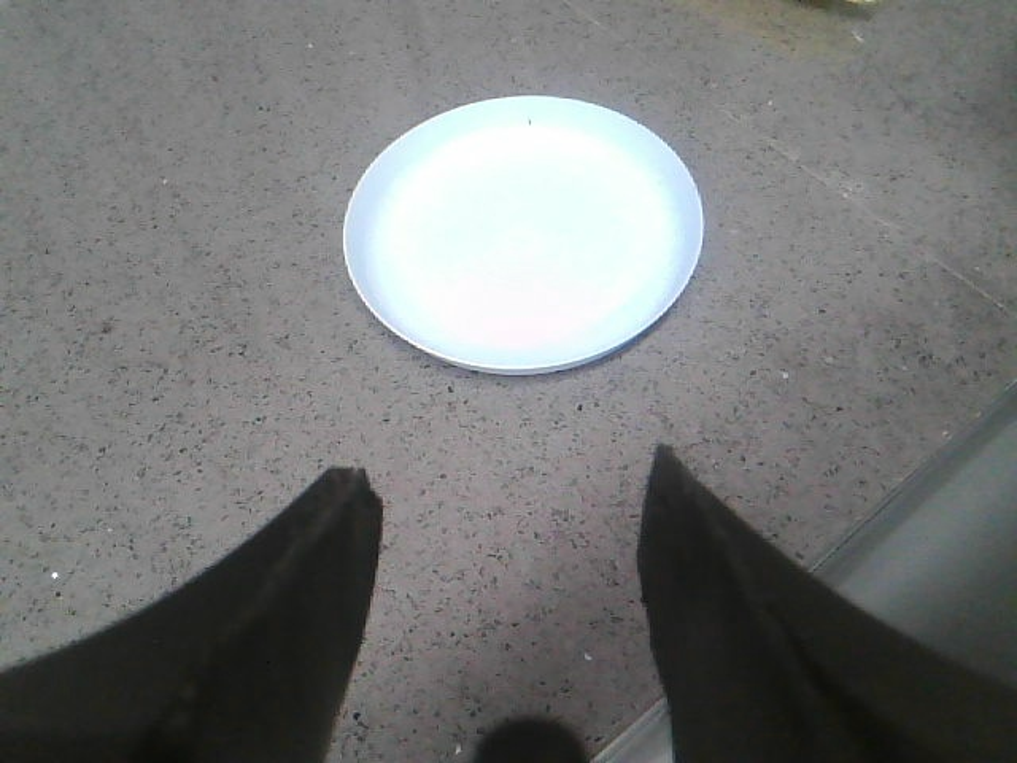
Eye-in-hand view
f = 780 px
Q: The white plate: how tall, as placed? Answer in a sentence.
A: In this pose, the height of the white plate is 1.7 centimetres.
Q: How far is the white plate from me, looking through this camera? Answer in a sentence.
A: The distance between the camera and the white plate comes out to 41.3 centimetres.
